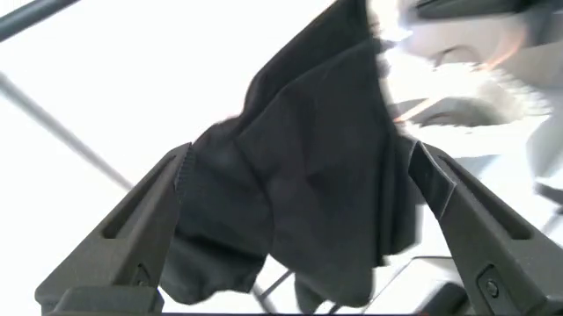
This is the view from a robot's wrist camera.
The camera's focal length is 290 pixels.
farther from camera: point (x=540, y=156) than point (x=383, y=304)?
yes
Give me the depth of point (x=518, y=94). Give it in centimeters.
84 cm
Compute the depth of point (x=409, y=287) in camera coordinates. Give it in centimeters.
82 cm
Q: distance between point (x=540, y=156) and point (x=274, y=282)? Give it in centimeters.
119 cm
Give me the direct distance from point (x=469, y=92) to point (x=409, y=287). Give it in centimeters.
72 cm
